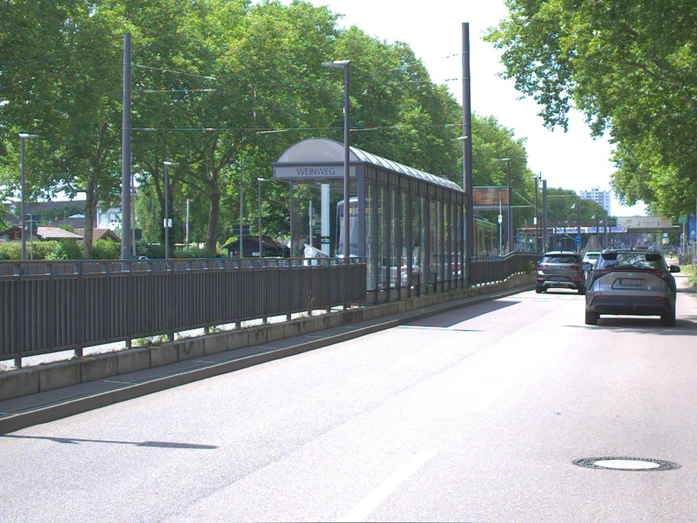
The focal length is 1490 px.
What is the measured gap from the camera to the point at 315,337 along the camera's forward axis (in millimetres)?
23058

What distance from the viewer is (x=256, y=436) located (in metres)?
12.0

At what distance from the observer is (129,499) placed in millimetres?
9001

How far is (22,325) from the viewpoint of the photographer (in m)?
13.1

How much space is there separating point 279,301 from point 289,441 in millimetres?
10073

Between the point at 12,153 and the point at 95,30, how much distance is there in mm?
10402

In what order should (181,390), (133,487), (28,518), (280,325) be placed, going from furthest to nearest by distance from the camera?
(280,325)
(181,390)
(133,487)
(28,518)

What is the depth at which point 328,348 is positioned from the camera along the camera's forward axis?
22.1 meters

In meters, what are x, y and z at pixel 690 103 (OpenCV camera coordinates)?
(16.10, -7.36, 70.08)

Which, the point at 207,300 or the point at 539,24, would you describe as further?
the point at 539,24

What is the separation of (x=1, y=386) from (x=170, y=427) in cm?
145

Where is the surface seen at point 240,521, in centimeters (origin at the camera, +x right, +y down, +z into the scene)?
(-62, 146, 848)

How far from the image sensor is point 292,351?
20.2 m

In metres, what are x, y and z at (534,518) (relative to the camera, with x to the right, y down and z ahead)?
(1.08, 1.49, 8.71)

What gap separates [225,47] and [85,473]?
6968 cm

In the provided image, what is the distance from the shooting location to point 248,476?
9984 mm

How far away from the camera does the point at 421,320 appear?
99.2ft

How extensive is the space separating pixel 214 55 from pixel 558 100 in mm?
21292

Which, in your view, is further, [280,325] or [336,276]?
[336,276]

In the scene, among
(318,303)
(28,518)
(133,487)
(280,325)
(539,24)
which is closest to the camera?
(28,518)

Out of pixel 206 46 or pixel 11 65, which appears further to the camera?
pixel 206 46

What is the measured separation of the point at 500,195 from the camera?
60.8 meters

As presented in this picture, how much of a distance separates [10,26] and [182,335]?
47.4 metres
